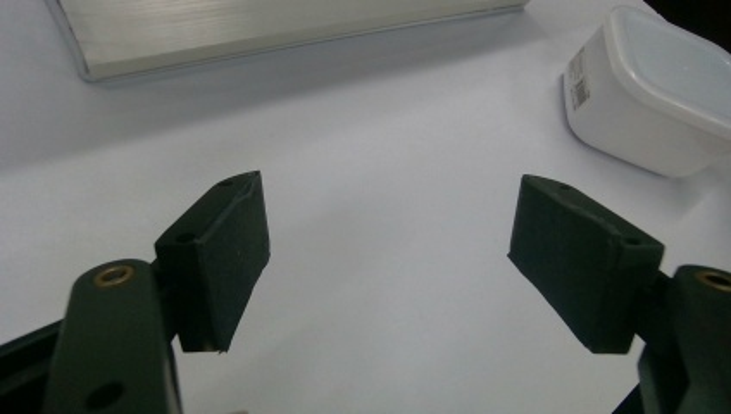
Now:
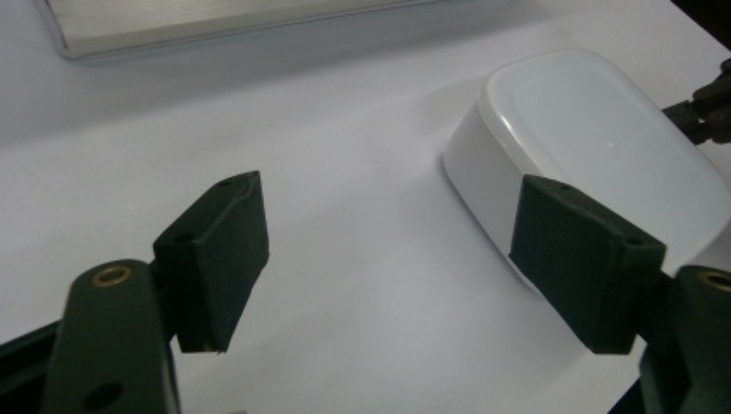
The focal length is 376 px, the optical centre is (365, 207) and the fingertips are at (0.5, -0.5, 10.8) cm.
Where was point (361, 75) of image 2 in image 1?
[365, 94]
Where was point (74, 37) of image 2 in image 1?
[95, 61]
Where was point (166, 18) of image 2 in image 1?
[181, 42]
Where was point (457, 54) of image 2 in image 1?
[457, 72]
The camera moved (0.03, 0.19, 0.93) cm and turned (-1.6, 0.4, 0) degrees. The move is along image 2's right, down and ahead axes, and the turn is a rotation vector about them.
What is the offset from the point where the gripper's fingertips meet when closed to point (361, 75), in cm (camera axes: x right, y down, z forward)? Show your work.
In image 1: (365, 94)
Lens distortion: small
With the camera's turn undone = (365, 94) rotated by (1.6, -0.4, 0) degrees = (362, 82)
Shift in y = 82 - 75 = 7 px, too small to triangulate
Estimated depth ≈ 25.4 cm
Right of the camera = (x - centre x) · depth / focal length = (361 - 365) · 25.4 / 376 = -0.3 cm
Down from the camera = (y - centre y) · depth / focal length = (75 - 207) · 25.4 / 376 = -8.9 cm
From the fingertips = (right, down, depth) - fingertips = (-0.3, -8.9, 25.4) - (0.5, -0.5, 10.8) = (-0.8, -8.4, 14.6) cm
If I closed now, would that point be between the fingertips? no
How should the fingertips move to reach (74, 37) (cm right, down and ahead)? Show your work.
In image 1: (95, 61)
Lens distortion: small
With the camera's turn undone = (95, 61) rotated by (1.6, -0.4, 0) degrees = (88, 48)
Shift in x = 88 - 74 = 14 px
Pixels from centre = 88 - 365 = -277 px
Depth = (focal length · move right - pixels from centre · move ahead) / shift = (376 · 0.03 - (-277) · 0.93) / 14 = (11.28 - (-257.61)) / 14 = 268.89 / 14 = 19.2 cm
Right of the camera ≈ -15.0 cm
Down from the camera ≈ -8.8 cm
From the fingertips = (right, down, depth) - fingertips = (-15.0, -8.8, 19.2) - (0.5, -0.5, 10.8) = (-15.5, -8.3, 8.4) cm
If I closed now, would that point be between the fingertips? no
